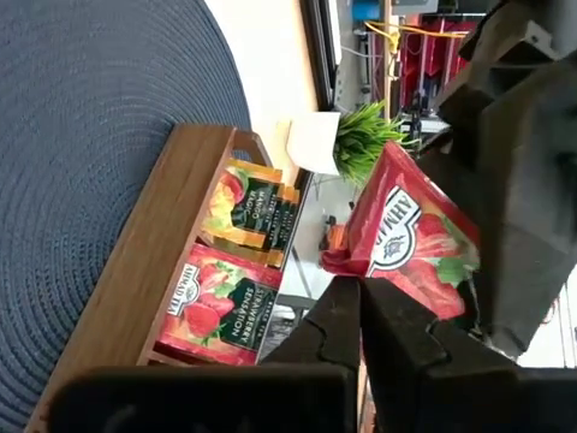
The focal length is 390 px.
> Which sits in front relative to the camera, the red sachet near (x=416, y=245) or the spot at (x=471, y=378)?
It looks like the spot at (x=471, y=378) is nearer.
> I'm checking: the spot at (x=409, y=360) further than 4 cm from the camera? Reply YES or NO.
YES
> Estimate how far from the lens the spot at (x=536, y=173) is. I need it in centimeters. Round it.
The spot at (x=536, y=173) sits about 11 cm away.
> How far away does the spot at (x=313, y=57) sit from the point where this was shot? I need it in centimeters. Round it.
59 cm or so.
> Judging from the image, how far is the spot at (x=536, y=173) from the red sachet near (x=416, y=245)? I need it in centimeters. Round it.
Approximately 4 cm.
